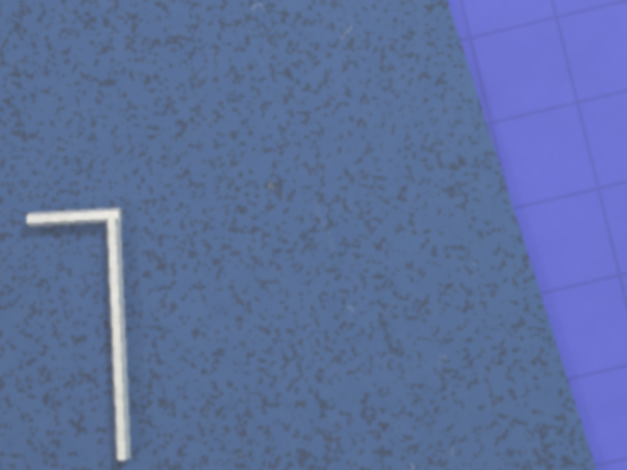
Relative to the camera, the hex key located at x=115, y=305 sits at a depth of 0.213 m.
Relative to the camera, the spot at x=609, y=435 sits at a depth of 0.207 m.
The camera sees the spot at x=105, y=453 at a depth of 0.215 m.
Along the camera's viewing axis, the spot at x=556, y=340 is 0.209 m out.
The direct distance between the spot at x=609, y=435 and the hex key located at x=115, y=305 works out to 0.129 m.
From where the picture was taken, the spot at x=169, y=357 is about 0.215 m away.
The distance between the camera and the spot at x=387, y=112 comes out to 0.213 m.
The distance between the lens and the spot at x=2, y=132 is 0.220 m.
